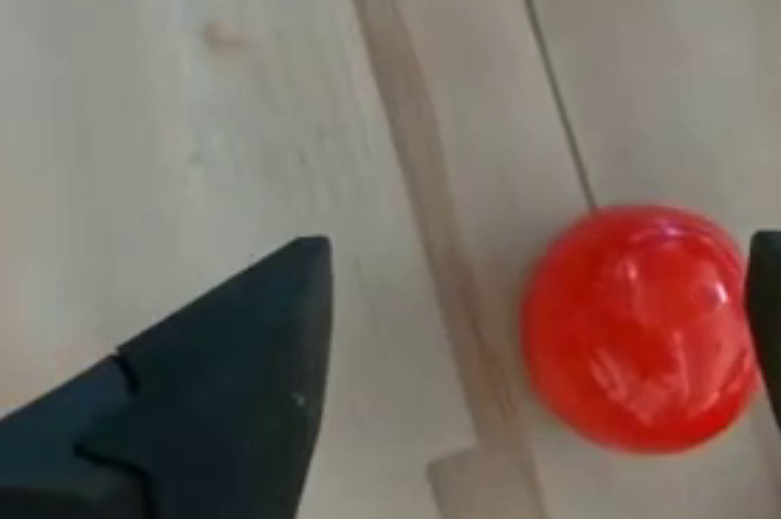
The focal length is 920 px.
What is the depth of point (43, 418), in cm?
6.4
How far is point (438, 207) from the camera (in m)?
0.222
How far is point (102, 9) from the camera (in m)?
0.211
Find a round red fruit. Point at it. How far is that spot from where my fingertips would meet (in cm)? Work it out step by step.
Where the fingertips would meet: pixel (563, 285), depth ≈ 10.9 cm
Round red fruit: pixel (641, 328), depth ≈ 18.6 cm
Ahead = object depth - fingertip depth = 18.6 - 10.9 = 7.7 cm
Right of the fingertips ≈ 2.3 cm
Down from the fingertips ≈ 2.2 cm
Straight-line distance = √(ahead² + right² + down²) = √(7.7² + 2.3² + 2.2²) = 8.3 cm
